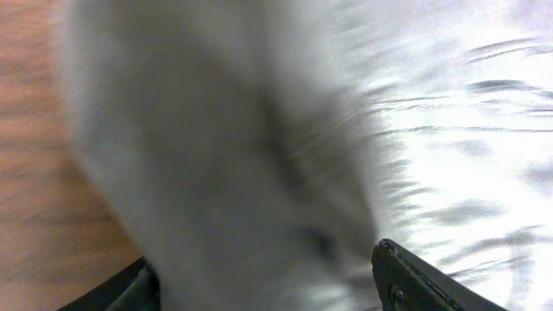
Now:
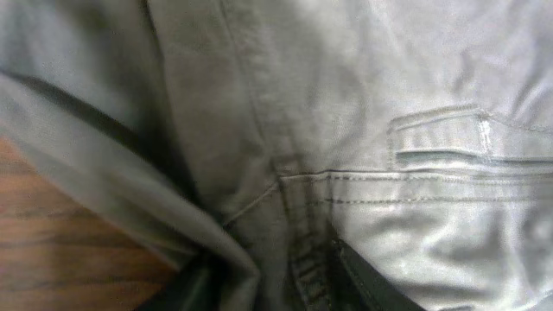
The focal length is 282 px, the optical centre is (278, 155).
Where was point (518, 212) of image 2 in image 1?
out of view
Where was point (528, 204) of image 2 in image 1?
out of view
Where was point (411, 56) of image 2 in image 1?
out of view
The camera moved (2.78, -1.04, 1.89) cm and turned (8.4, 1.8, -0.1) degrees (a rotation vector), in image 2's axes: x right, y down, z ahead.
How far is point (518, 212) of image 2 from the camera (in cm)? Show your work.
Match in image 1: out of view, so can't triangulate
Depth by eye ≈ 12.1 cm
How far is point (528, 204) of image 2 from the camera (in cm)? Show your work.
Match in image 1: out of view, so can't triangulate
Depth by eye ≈ 12.3 cm
